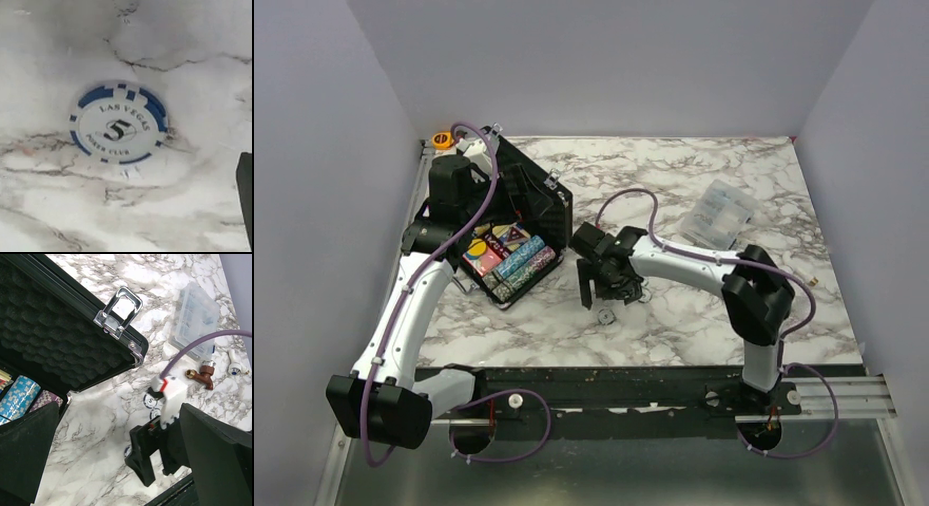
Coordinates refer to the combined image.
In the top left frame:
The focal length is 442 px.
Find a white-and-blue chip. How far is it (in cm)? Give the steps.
Position in the image: (119, 123)
Opposite edges: (68, 122), (168, 122)
Size in pixels = 168 − 68 = 100 px
True size ≈ 4.3 cm
Depth = focal length × true size ÷ size in pixels = 442 × 4.3 ÷ 100 = 19.0 cm
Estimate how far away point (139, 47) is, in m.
0.167
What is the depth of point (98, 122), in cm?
19.0
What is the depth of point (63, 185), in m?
0.218
